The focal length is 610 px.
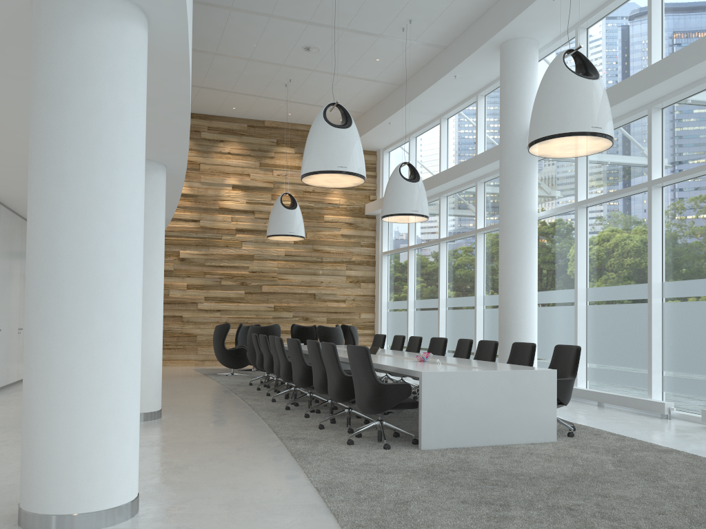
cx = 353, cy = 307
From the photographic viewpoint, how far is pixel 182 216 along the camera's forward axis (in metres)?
16.0

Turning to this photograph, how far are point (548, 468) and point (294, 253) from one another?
12.6m

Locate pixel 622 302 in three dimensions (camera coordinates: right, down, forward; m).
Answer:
(4.03, -0.07, 9.13)

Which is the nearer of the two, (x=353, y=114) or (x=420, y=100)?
(x=420, y=100)

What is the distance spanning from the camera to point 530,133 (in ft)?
21.3

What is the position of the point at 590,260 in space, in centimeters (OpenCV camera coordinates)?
(383, -75, 985)

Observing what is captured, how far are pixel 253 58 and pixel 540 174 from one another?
6396 millimetres

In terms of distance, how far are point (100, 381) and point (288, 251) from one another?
1345cm

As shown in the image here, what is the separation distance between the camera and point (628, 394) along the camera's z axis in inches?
354

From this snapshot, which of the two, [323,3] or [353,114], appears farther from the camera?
[353,114]

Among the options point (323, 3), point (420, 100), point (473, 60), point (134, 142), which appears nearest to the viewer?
point (134, 142)

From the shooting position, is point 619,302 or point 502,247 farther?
point 502,247

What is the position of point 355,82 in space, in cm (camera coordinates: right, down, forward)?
(6, -514, 1400)

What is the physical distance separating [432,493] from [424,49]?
10.3 meters

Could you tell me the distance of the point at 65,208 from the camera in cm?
344

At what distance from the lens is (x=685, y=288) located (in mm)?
8013

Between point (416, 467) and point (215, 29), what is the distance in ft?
32.0

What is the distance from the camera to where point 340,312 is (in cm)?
1723

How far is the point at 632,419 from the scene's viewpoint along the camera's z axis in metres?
7.76

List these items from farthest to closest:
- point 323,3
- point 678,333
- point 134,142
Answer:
point 323,3, point 678,333, point 134,142

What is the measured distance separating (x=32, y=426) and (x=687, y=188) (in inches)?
315

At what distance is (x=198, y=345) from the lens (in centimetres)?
1609

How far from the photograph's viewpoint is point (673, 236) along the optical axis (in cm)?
822
